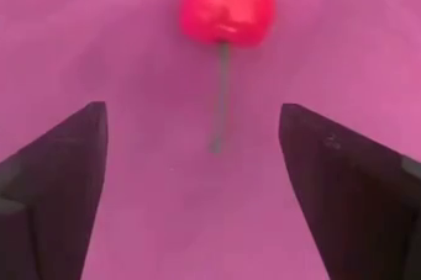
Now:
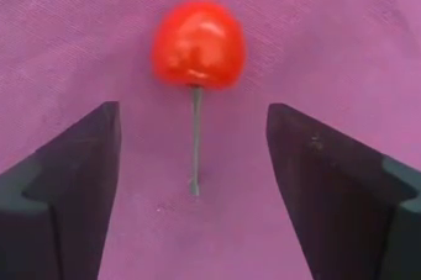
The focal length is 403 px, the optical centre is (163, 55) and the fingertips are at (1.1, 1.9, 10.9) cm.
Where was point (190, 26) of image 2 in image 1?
out of view
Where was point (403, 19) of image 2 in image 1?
out of view
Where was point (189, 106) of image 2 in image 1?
[216, 60]
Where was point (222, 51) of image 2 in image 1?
[253, 7]
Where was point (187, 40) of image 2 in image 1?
out of view
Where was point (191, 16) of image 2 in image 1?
out of view
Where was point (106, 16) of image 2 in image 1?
out of view
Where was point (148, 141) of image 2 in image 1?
[171, 93]
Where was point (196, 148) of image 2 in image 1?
[218, 103]
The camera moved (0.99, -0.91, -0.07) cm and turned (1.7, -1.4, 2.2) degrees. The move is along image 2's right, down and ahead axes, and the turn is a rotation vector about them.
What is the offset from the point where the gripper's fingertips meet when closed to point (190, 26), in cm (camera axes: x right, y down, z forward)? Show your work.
In image 1: out of view, so can't triangulate
Estimated depth ≈ 10.2 cm
Right of the camera = (x − centre x) × depth ÷ focal length = (190 − 163) × 10.2 ÷ 403 = 0.7 cm
Down from the camera = (y − centre y) × depth ÷ focal length = (26 − 55) × 10.2 ÷ 403 = -0.7 cm
From the fingertips = (right, down, depth) − fingertips = (0.7, -0.7, 10.2) − (1.1, 1.9, 10.9) = (-0.4, -2.6, -0.7) cm
Between the fingers? no
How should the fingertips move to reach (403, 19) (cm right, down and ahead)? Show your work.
In image 1: out of view, so can't triangulate
Estimated depth ≈ 12.8 cm
Right of the camera = (x − centre x) × depth ÷ focal length = (403 − 163) × 12.8 ÷ 403 = 7.6 cm
Down from the camera = (y − centre y) × depth ÷ focal length = (19 − 55) × 12.8 ÷ 403 = -1.1 cm
From the fingertips = (right, down, depth) − fingertips = (7.6, -1.1, 12.8) − (1.1, 1.9, 10.9) = (6.5, -3.0, 1.9) cm
Between the fingers? no
